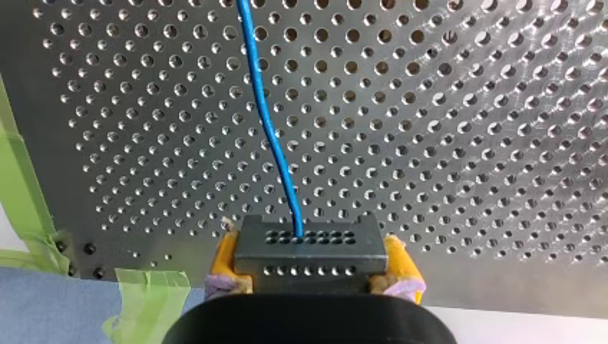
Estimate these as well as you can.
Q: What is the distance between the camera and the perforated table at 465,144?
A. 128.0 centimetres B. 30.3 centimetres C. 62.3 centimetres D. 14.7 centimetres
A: B
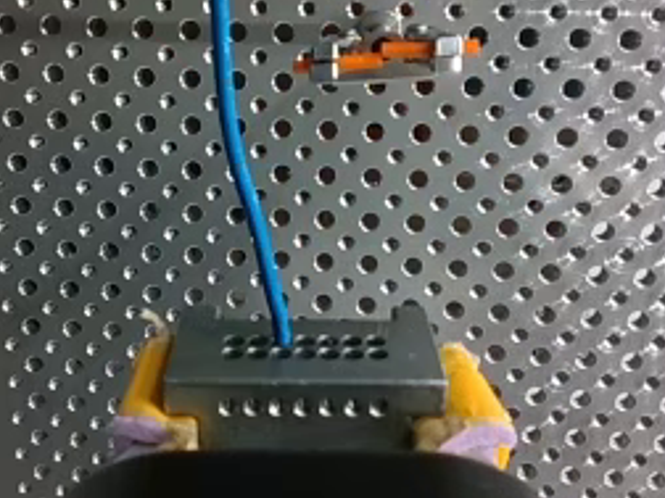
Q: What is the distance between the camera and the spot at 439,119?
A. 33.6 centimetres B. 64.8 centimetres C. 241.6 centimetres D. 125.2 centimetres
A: A
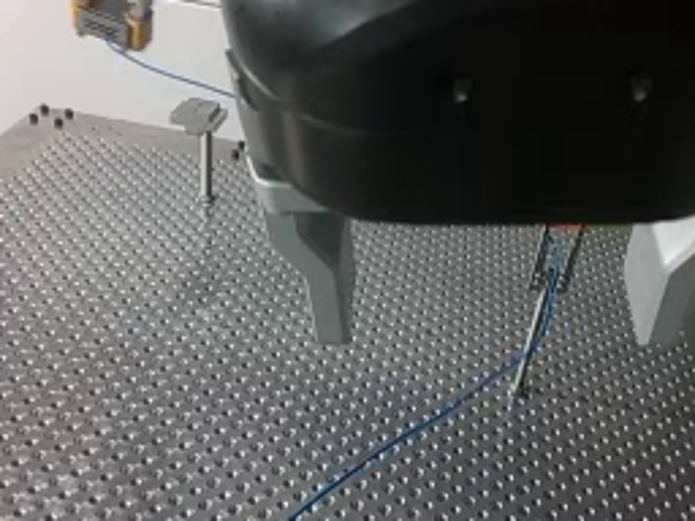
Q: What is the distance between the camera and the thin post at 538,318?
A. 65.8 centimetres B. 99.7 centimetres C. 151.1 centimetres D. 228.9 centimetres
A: A
